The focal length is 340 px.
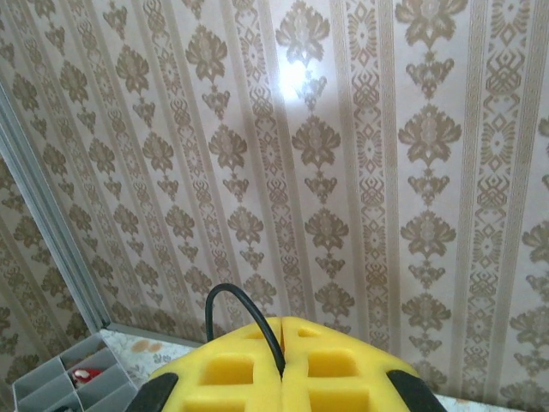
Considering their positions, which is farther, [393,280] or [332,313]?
[332,313]

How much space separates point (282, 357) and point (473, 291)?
0.483 meters

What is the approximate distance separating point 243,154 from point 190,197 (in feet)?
0.470

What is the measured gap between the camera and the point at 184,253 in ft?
2.161

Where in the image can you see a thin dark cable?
[225, 286]

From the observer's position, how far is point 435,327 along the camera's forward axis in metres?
0.507

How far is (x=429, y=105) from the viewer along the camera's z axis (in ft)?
1.257

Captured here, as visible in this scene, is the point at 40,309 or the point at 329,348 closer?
the point at 329,348

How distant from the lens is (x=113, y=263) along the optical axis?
771 mm

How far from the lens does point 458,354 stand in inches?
20.12

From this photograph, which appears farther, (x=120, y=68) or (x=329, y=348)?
(x=120, y=68)

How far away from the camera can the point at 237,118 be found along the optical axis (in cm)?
48.7

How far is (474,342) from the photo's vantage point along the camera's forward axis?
49.2 cm

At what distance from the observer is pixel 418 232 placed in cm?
45.4

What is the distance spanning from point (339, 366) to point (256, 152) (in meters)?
0.443

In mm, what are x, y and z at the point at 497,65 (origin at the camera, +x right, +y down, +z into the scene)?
(228, -145, 344)

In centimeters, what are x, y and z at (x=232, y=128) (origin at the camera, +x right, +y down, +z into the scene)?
(-6.5, -11.5, 49.7)

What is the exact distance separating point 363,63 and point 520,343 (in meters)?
0.438
